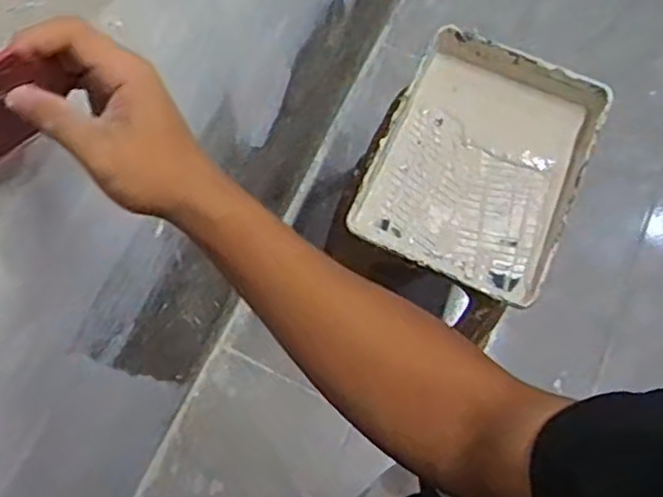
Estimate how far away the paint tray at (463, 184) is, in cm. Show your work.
Endpoints: (528, 53), (435, 273)
Physical size ≈ 36.0 cm
Apparent size = sqrt((528 - 435)^2 + (273 - 53)^2) = 239 px
Focal length ≈ 680 px
Distance from the camera = focal length * physical size / apparent size = 680 * 36.0 / 239 = 102.4 cm
